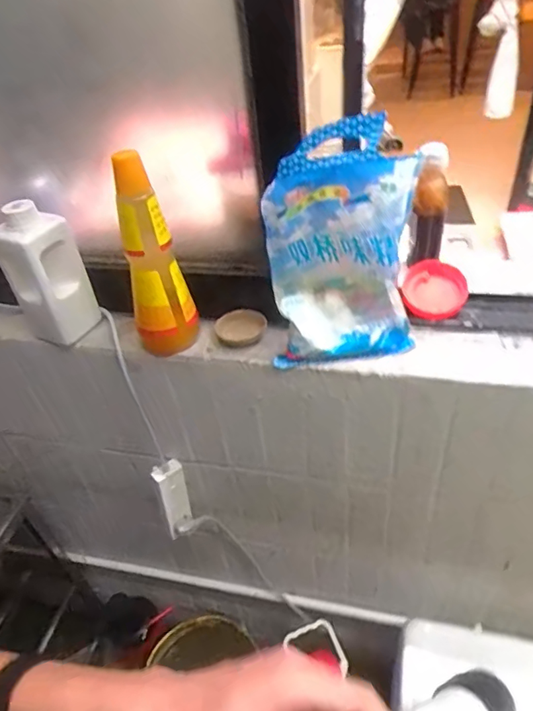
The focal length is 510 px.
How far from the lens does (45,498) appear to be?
1161mm

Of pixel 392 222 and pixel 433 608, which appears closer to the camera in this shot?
pixel 392 222

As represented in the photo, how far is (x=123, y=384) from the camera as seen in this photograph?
2.754ft

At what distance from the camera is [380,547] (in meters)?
0.971

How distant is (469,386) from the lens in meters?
0.651

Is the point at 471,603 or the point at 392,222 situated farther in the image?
the point at 471,603

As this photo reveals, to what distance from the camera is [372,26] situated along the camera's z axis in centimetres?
237.6

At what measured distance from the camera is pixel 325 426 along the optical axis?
776mm

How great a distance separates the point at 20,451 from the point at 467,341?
0.896m

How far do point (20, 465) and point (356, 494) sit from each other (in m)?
0.714

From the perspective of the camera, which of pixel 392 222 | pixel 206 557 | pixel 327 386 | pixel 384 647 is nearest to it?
pixel 392 222

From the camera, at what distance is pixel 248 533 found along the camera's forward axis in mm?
1047

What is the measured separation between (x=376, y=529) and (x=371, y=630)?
53.7 centimetres

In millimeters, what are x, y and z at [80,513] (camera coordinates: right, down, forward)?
(-429, 364, 1177)

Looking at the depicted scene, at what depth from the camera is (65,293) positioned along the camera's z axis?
77.8 cm

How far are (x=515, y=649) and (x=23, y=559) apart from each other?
1.188 meters

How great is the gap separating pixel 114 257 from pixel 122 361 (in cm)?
16.5

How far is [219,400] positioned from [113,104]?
50.1 centimetres

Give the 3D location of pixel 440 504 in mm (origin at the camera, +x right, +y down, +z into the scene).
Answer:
(287, 246, 842)

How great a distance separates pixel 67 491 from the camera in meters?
1.124

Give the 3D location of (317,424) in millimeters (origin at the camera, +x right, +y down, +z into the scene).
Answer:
(78, 104, 778)

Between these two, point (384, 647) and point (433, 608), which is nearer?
point (433, 608)

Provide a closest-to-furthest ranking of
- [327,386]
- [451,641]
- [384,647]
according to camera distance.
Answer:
[327,386] < [451,641] < [384,647]
